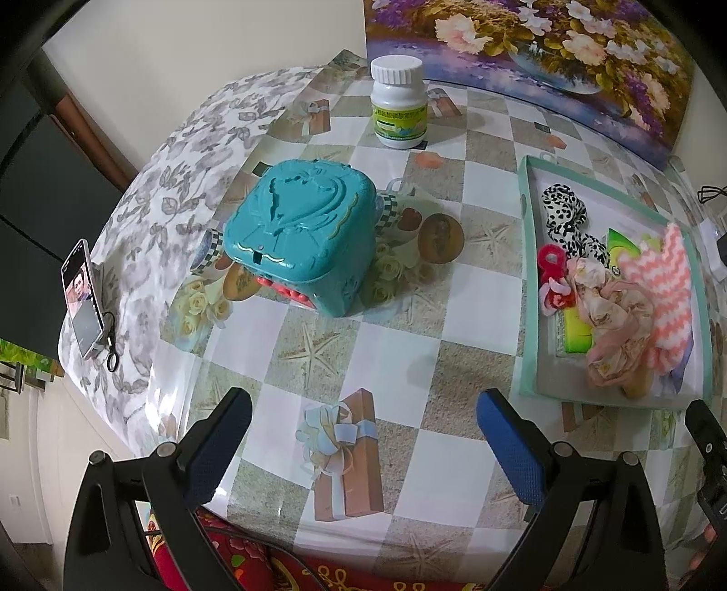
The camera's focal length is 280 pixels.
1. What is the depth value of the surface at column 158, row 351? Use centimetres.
roughly 21.8cm
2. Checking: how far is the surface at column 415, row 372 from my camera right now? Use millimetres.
roughly 195mm
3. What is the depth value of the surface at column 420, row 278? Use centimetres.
roughly 21.6cm
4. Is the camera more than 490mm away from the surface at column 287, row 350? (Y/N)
N
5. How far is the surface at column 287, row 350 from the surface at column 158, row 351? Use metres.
roughly 0.141m
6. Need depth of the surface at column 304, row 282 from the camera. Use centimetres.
roughly 14.1cm
